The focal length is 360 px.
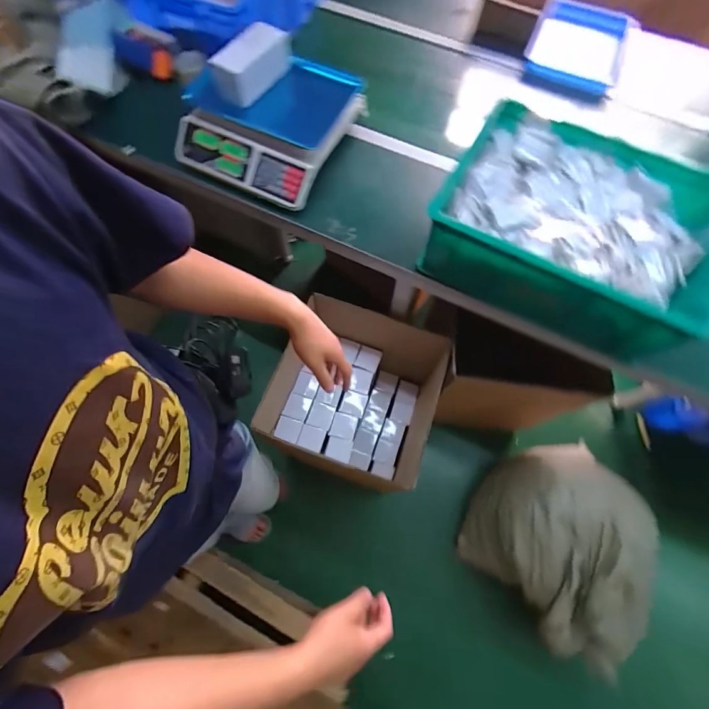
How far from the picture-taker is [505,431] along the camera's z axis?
1328mm

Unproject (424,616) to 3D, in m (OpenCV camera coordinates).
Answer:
(0.229, 0.858, 1.192)

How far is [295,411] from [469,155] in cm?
79.8

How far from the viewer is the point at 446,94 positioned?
1212 millimetres

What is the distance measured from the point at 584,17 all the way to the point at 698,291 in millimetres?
1058

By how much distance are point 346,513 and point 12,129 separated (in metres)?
1.37

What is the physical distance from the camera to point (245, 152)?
0.83 meters

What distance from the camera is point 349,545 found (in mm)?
1324

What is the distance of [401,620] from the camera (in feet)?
3.93

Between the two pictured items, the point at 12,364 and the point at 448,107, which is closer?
the point at 12,364

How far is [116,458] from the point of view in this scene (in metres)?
0.28

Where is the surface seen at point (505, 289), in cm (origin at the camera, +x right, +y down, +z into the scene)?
(29.3, -12.6, 70.5)

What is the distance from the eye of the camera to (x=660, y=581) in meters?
1.80

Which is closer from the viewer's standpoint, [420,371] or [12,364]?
[12,364]

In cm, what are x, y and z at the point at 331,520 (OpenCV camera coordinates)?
(-8.7, 61.8, 135.4)

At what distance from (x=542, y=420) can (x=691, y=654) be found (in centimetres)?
149.1

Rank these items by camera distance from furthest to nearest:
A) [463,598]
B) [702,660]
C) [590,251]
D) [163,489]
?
[702,660], [463,598], [590,251], [163,489]

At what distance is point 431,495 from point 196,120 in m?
1.34

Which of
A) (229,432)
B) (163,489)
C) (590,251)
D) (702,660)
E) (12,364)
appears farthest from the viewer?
(702,660)

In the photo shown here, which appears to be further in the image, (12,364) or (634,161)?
(634,161)

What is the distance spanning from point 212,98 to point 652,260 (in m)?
1.01

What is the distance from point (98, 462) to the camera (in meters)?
0.26

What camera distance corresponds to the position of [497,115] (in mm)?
739
